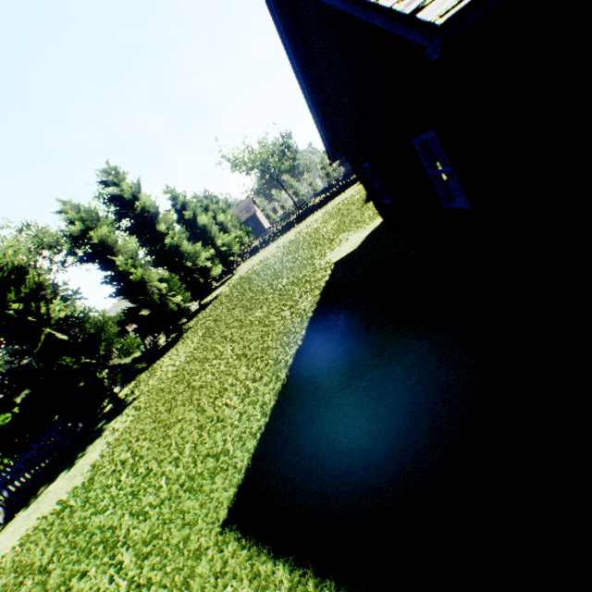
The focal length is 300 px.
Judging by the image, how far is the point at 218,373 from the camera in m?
9.17

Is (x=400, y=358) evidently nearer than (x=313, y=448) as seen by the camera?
No

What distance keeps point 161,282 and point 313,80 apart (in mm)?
15090

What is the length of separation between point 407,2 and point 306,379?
5413mm

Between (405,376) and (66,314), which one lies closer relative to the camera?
(405,376)

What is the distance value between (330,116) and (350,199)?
17.6 m

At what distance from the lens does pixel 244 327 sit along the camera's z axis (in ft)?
38.1

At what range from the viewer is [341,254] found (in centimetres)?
1222

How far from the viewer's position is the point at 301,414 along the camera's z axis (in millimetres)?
4938

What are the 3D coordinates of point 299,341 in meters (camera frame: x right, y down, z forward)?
(0.08, 1.15, 7.43)

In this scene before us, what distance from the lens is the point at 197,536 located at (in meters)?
4.08

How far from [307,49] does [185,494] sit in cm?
1140

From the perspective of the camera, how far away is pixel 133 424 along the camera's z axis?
9836 mm

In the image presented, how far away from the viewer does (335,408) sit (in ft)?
14.7

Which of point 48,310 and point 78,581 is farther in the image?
point 48,310

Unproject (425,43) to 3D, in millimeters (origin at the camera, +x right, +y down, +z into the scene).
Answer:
(1388, -2701, 3160)

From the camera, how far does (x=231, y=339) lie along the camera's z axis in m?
11.4

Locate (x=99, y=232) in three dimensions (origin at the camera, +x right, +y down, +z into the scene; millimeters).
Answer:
(-11538, -3719, 17375)

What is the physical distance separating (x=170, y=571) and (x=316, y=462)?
2.31 m

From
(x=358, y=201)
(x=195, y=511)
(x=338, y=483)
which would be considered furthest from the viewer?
(x=358, y=201)

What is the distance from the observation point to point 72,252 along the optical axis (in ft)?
132

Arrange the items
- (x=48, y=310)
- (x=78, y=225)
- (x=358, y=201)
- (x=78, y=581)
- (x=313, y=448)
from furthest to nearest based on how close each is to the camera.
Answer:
(x=358, y=201)
(x=78, y=225)
(x=48, y=310)
(x=78, y=581)
(x=313, y=448)

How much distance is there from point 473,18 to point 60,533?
10985mm
